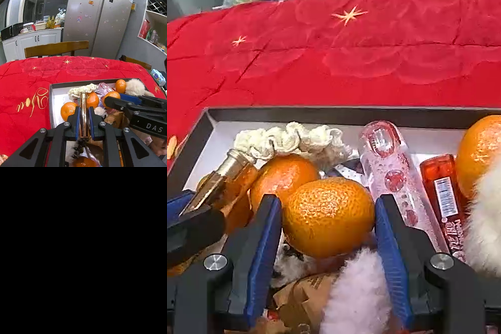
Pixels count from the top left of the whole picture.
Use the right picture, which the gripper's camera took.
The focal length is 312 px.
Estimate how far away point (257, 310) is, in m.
0.069
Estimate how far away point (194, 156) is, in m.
0.204
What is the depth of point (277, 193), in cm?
14.8
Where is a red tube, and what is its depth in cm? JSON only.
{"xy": [442, 192], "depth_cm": 14.0}
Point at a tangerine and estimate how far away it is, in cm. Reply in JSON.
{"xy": [328, 224], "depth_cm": 10.7}
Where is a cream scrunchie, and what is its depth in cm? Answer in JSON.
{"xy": [287, 138], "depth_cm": 15.4}
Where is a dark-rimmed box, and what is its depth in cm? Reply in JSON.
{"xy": [429, 114], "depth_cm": 15.3}
